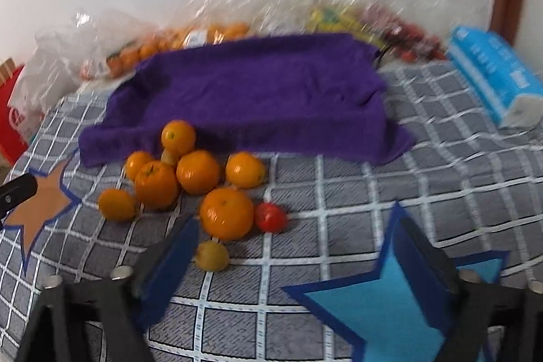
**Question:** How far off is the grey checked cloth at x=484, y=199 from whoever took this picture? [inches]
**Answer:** Approx. 7.3 in.

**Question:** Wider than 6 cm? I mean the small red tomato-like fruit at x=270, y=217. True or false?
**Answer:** False.

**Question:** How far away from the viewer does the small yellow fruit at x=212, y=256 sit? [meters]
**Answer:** Approx. 0.171 m.

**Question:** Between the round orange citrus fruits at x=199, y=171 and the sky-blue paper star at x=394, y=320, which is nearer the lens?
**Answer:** The sky-blue paper star.

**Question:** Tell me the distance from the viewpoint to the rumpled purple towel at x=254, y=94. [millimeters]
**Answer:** Approx. 334 mm.

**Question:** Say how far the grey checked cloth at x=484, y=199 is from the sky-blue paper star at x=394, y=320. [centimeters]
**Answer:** Approx. 12.7 cm.

